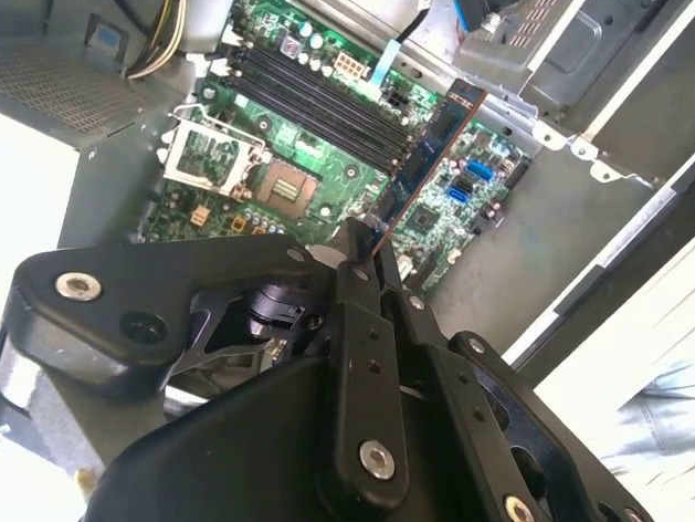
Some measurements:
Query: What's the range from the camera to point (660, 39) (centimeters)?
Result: 17.6 centimeters
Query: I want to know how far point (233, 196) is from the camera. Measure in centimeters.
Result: 34.7 centimeters
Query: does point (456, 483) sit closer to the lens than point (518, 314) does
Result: yes
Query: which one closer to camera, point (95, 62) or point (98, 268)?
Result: point (98, 268)
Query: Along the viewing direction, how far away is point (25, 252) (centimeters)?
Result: 21.6 centimeters
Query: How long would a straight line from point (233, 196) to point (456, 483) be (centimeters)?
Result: 31.0 centimeters
